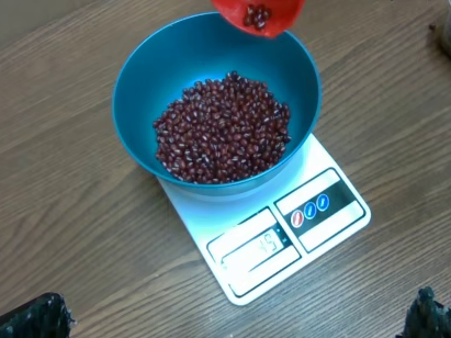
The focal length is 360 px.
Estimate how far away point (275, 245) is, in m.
0.320
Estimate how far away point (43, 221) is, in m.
0.362
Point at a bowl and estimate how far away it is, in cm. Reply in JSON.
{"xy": [198, 49], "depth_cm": 34.0}
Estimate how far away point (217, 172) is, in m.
0.308
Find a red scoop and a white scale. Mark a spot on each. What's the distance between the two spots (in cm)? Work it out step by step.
Red scoop: at (282, 11), depth ≈ 22.3 cm
White scale: at (263, 231), depth ≈ 32.4 cm
Difference across the image ≈ 14.9 cm
Depth difference = 32.4 - 22.3 = 10.1 cm
Distance = sqrt(difference across the image^2 + depth difference^2) = sqrt(14.9^2 + 10.1^2) = 18.0 cm
